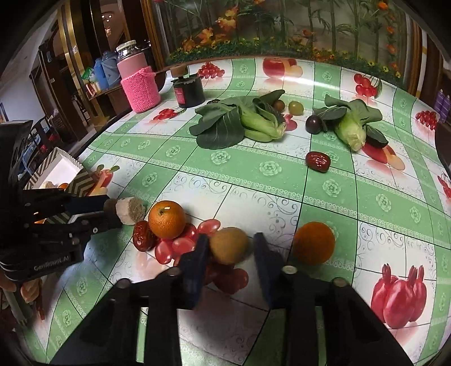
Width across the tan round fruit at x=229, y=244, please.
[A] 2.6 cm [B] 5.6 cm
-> A
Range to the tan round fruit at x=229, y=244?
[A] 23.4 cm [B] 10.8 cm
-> B
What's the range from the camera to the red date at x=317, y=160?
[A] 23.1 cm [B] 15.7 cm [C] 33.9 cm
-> B
